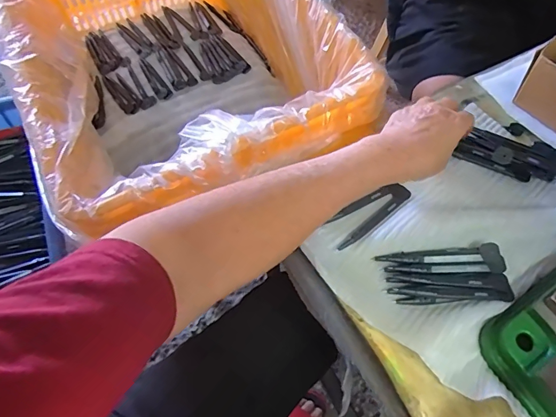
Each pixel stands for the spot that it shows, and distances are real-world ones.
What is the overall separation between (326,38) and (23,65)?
0.324 metres

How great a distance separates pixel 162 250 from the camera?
0.273 metres

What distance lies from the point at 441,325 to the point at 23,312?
28.2 centimetres

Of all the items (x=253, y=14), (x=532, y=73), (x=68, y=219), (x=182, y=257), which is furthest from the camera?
(x=253, y=14)

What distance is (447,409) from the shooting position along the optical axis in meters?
0.325

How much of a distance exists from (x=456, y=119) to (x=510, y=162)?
93mm

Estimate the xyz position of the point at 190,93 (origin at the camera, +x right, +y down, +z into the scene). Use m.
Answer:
(-0.132, -0.179, 0.654)

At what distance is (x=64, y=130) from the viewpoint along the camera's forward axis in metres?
0.425

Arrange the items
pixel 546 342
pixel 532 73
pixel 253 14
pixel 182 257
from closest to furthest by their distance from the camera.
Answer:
pixel 182 257
pixel 546 342
pixel 532 73
pixel 253 14

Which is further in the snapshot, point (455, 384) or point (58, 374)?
point (455, 384)

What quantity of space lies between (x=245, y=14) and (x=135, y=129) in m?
0.262

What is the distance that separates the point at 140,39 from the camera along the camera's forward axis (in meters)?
0.701

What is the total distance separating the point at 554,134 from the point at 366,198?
222 millimetres

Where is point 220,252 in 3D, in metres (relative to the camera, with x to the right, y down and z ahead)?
(-0.036, 0.027, 0.281)

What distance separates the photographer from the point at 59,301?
22.2 cm

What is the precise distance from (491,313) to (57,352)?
1.018 feet

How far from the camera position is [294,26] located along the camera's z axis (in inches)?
20.77

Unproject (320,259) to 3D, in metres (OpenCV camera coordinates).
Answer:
(0.038, 0.042, 0.372)

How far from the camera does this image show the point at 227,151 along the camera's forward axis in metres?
0.394

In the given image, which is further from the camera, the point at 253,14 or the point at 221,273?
the point at 253,14

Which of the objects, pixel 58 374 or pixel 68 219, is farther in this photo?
pixel 68 219

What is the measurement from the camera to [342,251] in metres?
0.384

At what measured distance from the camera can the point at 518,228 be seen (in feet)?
1.221
